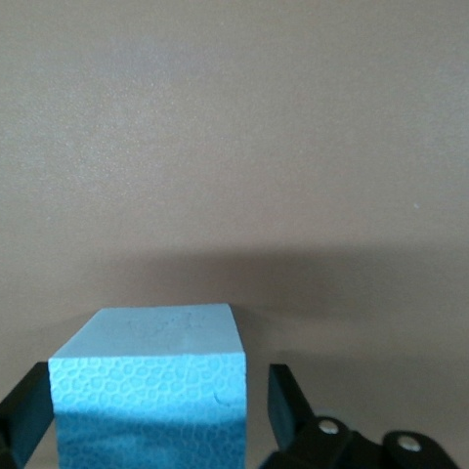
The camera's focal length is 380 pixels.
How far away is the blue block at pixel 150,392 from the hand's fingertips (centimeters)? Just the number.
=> 5.5
